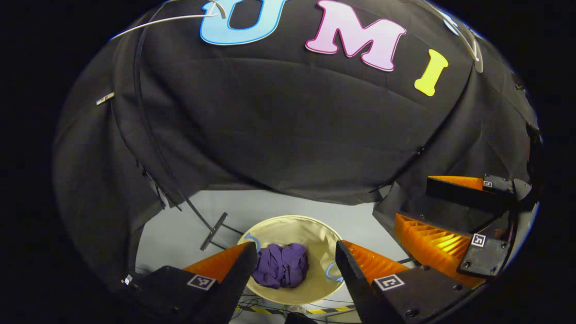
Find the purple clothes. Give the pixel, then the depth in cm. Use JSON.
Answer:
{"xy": [280, 266], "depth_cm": 42.7}

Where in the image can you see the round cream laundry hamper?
(297, 231)

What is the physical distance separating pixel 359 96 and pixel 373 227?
702mm

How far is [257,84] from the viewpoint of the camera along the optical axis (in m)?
0.449

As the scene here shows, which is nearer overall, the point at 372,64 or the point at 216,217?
the point at 372,64

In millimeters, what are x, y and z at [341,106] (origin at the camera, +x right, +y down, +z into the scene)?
(169, -204, 486)

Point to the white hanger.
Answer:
(194, 11)

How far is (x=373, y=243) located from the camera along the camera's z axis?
63.8 cm

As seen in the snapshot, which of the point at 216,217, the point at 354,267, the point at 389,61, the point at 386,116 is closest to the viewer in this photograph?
the point at 354,267

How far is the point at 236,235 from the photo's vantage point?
65.1 cm

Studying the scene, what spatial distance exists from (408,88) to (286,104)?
0.422 meters

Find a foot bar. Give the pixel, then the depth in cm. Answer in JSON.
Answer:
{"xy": [213, 232], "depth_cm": 63.3}

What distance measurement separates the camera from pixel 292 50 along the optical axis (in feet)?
1.179

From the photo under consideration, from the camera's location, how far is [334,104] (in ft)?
1.582

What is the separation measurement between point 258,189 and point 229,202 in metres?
0.178

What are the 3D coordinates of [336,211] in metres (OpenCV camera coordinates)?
(0.249, 0.287, 0.782)

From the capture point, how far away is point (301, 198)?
0.839 meters

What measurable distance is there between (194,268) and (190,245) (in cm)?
73.2

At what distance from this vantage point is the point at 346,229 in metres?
0.703

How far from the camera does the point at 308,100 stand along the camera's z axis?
48.4cm

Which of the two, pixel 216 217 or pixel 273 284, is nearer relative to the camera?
pixel 273 284
